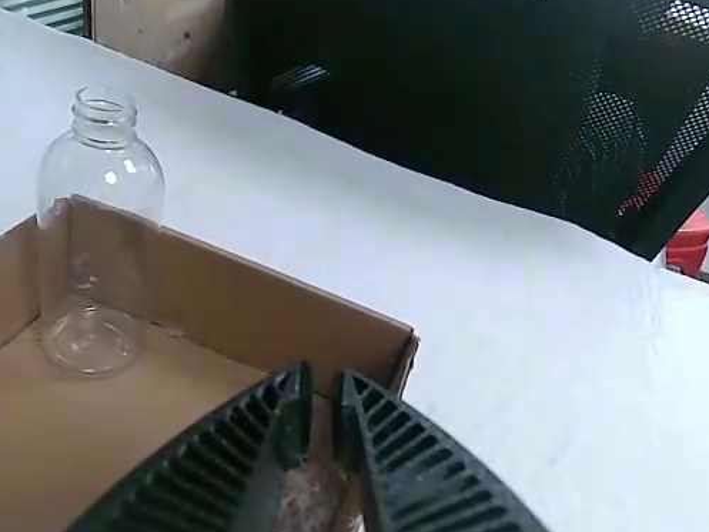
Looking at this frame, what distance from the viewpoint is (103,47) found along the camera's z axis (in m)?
0.52

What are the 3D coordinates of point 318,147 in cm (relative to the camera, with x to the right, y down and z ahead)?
(-2.5, -8.4, 45.7)

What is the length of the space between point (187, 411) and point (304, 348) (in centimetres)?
5.4

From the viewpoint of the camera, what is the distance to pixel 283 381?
0.438ft

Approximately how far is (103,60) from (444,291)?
312 millimetres

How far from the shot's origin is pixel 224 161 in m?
0.41

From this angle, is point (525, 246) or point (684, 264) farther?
point (684, 264)

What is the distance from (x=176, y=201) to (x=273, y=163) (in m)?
0.08

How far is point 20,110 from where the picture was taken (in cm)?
39.9

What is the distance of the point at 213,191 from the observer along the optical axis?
1.253 ft

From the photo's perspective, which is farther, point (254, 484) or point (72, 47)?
point (72, 47)

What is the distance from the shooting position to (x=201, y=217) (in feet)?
1.18

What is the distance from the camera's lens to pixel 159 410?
0.26 m

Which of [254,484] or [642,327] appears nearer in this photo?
[254,484]

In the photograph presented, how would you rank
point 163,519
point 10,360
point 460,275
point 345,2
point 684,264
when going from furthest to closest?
point 684,264
point 345,2
point 460,275
point 10,360
point 163,519

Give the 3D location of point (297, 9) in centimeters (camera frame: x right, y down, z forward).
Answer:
(-5.3, -23.8, 60.7)

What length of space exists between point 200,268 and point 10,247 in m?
0.07

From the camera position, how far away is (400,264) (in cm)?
37.2

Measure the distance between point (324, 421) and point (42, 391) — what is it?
11.3 cm

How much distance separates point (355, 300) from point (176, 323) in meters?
0.10

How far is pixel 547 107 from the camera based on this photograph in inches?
21.80

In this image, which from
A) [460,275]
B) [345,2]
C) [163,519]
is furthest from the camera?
[345,2]

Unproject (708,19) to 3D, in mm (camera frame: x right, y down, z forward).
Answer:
(239, -166, 442)
